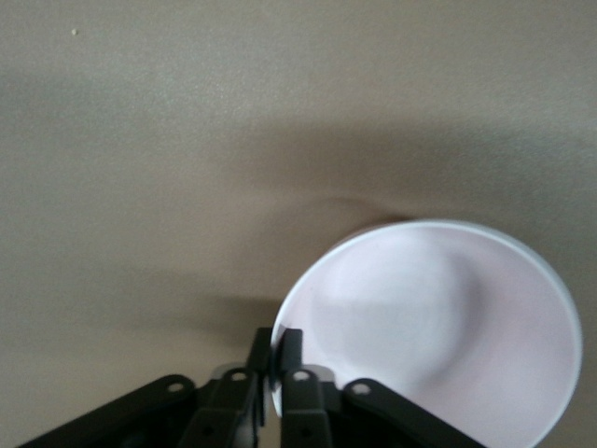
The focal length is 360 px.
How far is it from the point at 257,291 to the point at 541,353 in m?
0.12

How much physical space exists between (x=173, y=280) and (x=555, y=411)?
17.2 centimetres

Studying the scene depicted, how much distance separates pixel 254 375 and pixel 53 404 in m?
0.16

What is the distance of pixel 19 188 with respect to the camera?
0.17m

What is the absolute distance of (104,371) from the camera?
19.6cm

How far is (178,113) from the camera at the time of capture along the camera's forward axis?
0.16 m

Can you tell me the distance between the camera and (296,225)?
170mm

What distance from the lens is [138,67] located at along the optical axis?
0.507 feet

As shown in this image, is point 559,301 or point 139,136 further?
point 139,136

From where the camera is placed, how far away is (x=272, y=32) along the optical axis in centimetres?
14.9

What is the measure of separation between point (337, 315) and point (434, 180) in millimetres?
76

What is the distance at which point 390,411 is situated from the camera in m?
0.10

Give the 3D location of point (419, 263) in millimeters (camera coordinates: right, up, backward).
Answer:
(52, -16, -158)

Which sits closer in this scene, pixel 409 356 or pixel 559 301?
pixel 559 301

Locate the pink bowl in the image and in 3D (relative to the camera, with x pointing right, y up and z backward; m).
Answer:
[437, 327], at (0.063, -0.046, -0.167)

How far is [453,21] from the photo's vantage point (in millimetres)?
146

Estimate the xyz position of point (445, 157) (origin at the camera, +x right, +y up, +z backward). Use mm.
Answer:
(64, 31, -160)
